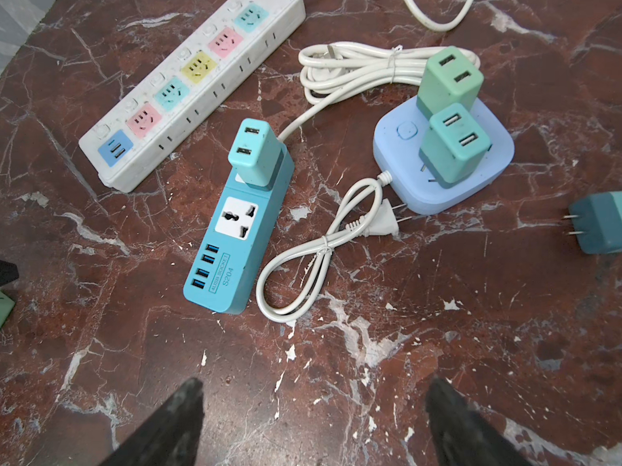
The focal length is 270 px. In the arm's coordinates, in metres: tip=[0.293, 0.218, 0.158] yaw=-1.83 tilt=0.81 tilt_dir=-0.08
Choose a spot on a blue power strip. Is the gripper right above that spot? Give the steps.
Blue power strip: pixel (228, 257)
Spot straight below the gripper: (341, 356)
Error right in the picture ≈ -0.094 m
Error up in the picture ≈ 0.078 m
Picture right, in the arm's axes = (cos(yaw), sin(yaw)) = (cos(-1.83), sin(-1.83)) = (-0.256, -0.967)
Picture up, in the arm's axes = (-sin(yaw), cos(yaw)) = (0.967, -0.256)
Move = error right · picture right + error up · picture up = -0.094 · (-0.256, -0.967) + 0.078 · (0.967, -0.256) = (0.099, 0.071) m
Target = tip + move = (0.293, 0.218) + (0.099, 0.071) = (0.392, 0.289) m
Distance to move = √(0.099² + 0.071²) = 0.122 m
Lined up (within 0.02 m)? 0.122 ≥ 0.02, so no
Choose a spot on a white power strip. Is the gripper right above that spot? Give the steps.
White power strip: pixel (172, 101)
Spot straight below the gripper: (341, 356)
Error right in the picture ≈ -0.177 m
Error up in the picture ≈ 0.252 m
Picture right, in the arm's axes = (cos(yaw), sin(yaw)) = (cos(-1.83), sin(-1.83)) = (-0.256, -0.967)
Picture up, in the arm's axes = (-sin(yaw), cos(yaw)) = (0.967, -0.256)
Move = error right · picture right + error up · picture up = -0.177 · (-0.256, -0.967) + 0.252 · (0.967, -0.256) = (0.289, 0.107) m
Target = tip + move = (0.293, 0.218) + (0.289, 0.107) = (0.582, 0.325) m
Distance to move = √(0.289² + 0.107²) = 0.308 m
Lined up (within 0.02 m)? 0.308 ≥ 0.02, so no
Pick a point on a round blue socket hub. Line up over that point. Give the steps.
Round blue socket hub: pixel (401, 128)
Spot straight below the gripper: (341, 356)
Error right in the picture ≈ 0.065 m
Error up in the picture ≈ 0.185 m
Picture right, in the arm's axes = (cos(yaw), sin(yaw)) = (cos(-1.83), sin(-1.83)) = (-0.256, -0.967)
Picture up, in the arm's axes = (-sin(yaw), cos(yaw)) = (0.967, -0.256)
Move = error right · picture right + error up · picture up = 0.065 · (-0.256, -0.967) + 0.185 · (0.967, -0.256) = (0.162, -0.110) m
Target = tip + move = (0.293, 0.218) + (0.162, -0.110) = (0.455, 0.108) m
Distance to move = √(0.162² + (-0.110)²) = 0.196 m
Lined up to begin with (within 0.02 m)? 0.196 ≥ 0.02, so no
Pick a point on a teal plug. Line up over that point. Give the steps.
Teal plug: pixel (619, 220)
Spot straight below the gripper: (341, 356)
Error right in the picture ≈ 0.212 m
Error up in the picture ≈ 0.091 m
Picture right, in the arm's axes = (cos(yaw), sin(yaw)) = (cos(-1.83), sin(-1.83)) = (-0.256, -0.967)
Picture up, in the arm's axes = (-sin(yaw), cos(yaw)) = (0.967, -0.256)
Move = error right · picture right + error up · picture up = 0.212 · (-0.256, -0.967) + 0.091 · (0.967, -0.256) = (0.034, -0.228) m
Target = tip + move = (0.293, 0.218) + (0.034, -0.228) = (0.327, -0.010) m
Distance to move = √(0.034² + (-0.228)²) = 0.231 m
Lined up to begin with (within 0.02 m)? 0.231 ≥ 0.02, so no
